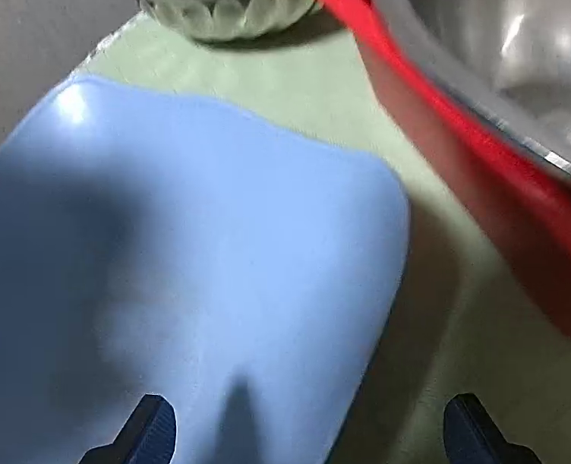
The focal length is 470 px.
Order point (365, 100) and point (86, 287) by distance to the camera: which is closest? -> It looks like point (86, 287) is nearer.
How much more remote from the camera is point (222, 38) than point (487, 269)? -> 7.1 cm farther.
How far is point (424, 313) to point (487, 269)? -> That's roughly 3.1 cm.
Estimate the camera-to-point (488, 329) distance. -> It's about 15.7 cm away.
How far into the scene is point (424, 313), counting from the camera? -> 16.5 cm, roughly.
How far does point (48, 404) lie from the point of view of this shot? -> Around 16.4 cm.
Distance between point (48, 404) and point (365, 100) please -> It comes to 19.6 cm.
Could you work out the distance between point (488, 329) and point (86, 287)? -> Best guess: 16.0 cm.
